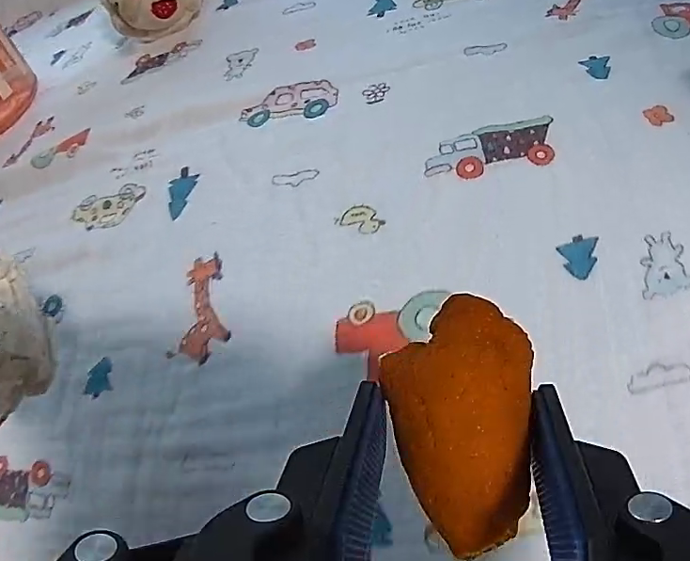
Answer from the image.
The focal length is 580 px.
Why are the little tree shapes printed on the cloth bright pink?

The printed trees aren't pink; they're blue.

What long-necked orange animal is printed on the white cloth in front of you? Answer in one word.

Giraffe

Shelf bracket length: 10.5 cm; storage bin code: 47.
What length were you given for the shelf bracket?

10.5 cm

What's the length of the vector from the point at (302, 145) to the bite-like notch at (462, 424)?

approximately 19.5cm

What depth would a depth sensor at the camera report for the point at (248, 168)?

approximately 27.4cm

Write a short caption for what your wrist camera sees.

A robot gripper holds a lumpy orange object above a white cloth printed with vehicles, trees and animals.

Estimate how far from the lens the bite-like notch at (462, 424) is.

approximately 10.3cm

